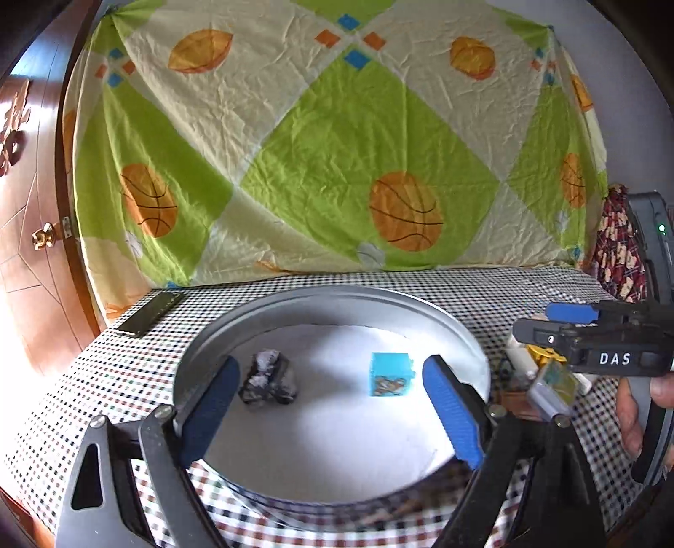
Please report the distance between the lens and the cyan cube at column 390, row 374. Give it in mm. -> 215 mm.
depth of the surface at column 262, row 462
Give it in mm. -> 163 mm.
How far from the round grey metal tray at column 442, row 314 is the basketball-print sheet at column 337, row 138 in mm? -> 336 mm.
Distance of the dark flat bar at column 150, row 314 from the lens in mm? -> 388 mm.
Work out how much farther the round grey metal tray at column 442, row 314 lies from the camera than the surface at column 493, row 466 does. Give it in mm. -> 204 mm.
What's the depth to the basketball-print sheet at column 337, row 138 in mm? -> 393 mm.
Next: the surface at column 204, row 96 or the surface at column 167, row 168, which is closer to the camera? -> The surface at column 204, row 96.
